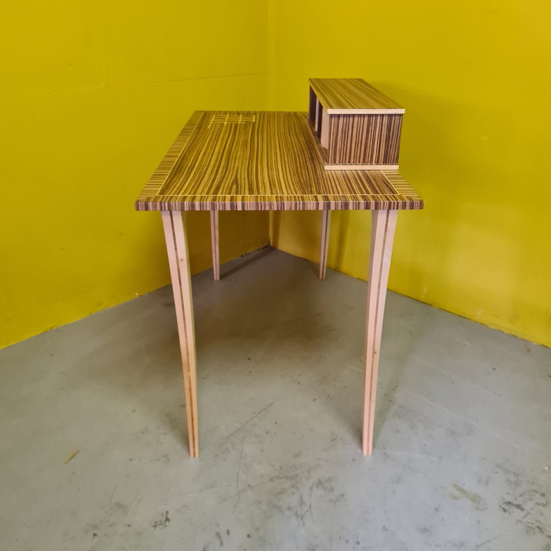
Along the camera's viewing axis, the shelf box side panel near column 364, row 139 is 197.5 cm out.
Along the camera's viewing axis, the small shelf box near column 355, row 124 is 194.9 cm out.
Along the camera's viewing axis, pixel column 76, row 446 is 219.2 cm out.
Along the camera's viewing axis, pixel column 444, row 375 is 250.6 cm out.
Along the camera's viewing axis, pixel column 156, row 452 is 217.7 cm out.
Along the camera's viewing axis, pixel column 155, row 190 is 185.0 cm out.
